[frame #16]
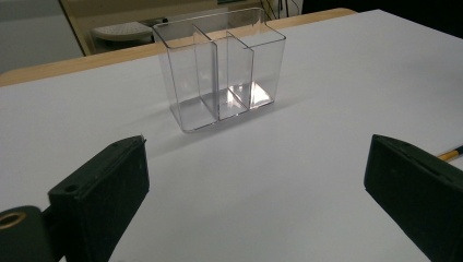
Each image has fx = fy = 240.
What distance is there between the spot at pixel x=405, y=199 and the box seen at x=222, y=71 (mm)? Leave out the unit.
194
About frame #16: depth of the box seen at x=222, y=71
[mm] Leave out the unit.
238
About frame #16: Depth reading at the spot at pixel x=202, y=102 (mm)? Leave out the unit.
251
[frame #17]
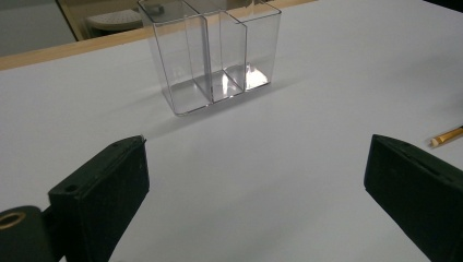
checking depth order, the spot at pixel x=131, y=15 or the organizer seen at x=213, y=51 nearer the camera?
organizer seen at x=213, y=51
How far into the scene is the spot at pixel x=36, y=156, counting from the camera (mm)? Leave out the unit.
221
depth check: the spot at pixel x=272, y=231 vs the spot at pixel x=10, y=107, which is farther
spot at pixel x=10, y=107
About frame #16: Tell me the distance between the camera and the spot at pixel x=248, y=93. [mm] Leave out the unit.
276
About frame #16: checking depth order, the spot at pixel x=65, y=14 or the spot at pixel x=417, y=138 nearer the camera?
spot at pixel x=417, y=138
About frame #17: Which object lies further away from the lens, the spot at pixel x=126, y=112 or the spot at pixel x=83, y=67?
spot at pixel x=83, y=67
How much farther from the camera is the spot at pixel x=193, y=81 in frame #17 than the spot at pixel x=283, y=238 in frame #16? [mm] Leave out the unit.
51
